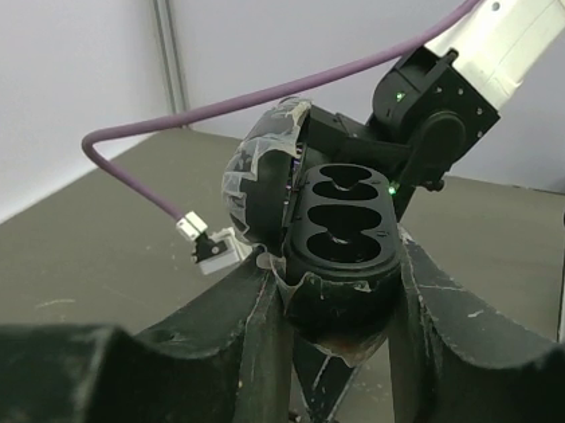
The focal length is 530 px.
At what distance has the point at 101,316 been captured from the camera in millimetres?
578

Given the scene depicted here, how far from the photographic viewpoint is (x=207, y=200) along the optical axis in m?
0.77

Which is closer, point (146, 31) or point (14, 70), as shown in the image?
point (14, 70)

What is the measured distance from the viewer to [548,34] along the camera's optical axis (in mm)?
317

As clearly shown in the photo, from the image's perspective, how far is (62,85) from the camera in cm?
82.5

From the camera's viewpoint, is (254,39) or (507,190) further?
(254,39)

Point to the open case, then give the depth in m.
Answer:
(341, 224), 0.119 m

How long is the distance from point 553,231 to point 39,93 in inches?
29.30

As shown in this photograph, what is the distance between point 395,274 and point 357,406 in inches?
14.97

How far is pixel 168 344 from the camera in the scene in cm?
7.1

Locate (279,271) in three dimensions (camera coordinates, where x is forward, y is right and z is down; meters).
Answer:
(0.110, 0.000, 0.012)

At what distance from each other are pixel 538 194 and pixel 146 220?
0.55 m

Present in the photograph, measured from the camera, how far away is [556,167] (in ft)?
2.47

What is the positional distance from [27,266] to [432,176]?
0.53m

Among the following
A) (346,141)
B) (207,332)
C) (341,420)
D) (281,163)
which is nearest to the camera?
(207,332)

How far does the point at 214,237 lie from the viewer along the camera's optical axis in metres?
0.41

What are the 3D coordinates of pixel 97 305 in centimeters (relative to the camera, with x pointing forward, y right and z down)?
(59.4, -19.7, 9.9)

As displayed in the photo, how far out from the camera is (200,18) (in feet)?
3.04
